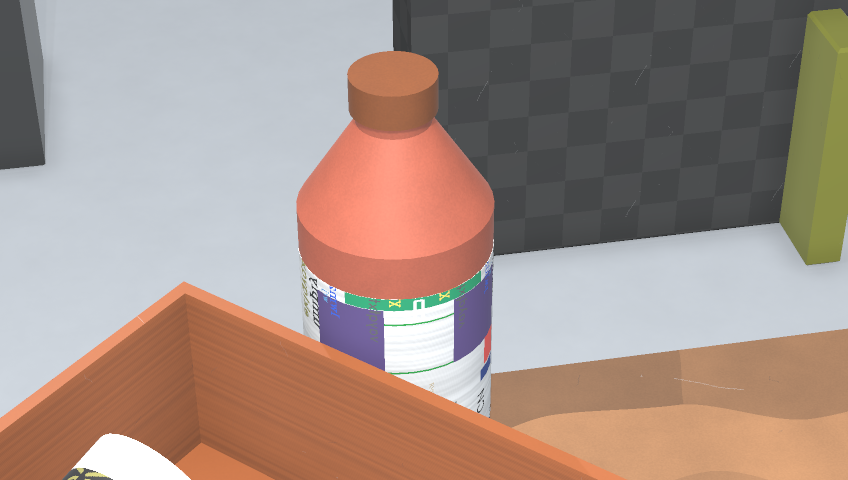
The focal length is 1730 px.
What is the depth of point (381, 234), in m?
0.57
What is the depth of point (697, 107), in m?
2.08
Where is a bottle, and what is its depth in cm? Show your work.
Position in the image: (400, 238)
Edges: (395, 51), (395, 375)
Span in pixels = 375 - 51 = 324 px
Real span ≈ 11.1 cm
Depth = focal length · real span / span in pixels = 1730 · 11.1 / 324 = 59.3 cm
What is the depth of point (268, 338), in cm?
60.9
